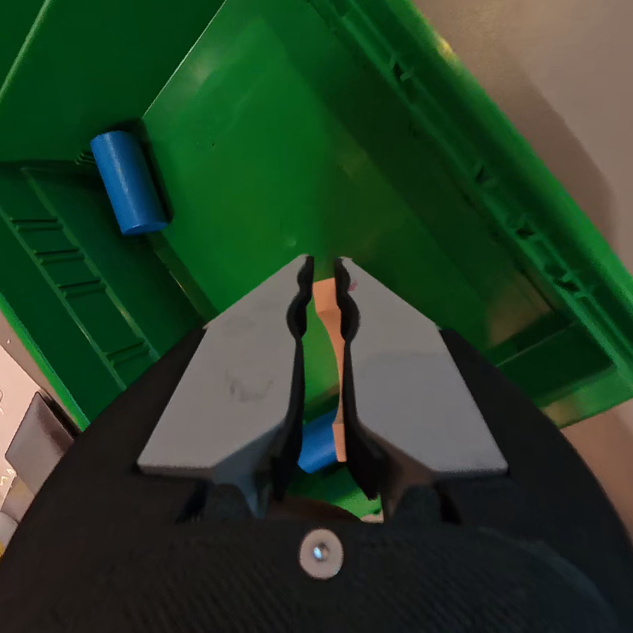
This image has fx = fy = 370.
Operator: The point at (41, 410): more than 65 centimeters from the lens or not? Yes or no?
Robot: No.
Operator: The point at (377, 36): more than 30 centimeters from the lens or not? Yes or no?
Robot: No.
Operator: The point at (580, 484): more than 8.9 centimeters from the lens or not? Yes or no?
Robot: No.
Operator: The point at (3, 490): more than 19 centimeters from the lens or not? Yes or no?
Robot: Yes.
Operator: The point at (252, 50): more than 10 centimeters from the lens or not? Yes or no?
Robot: Yes.
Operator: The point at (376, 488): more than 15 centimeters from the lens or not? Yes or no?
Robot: No.
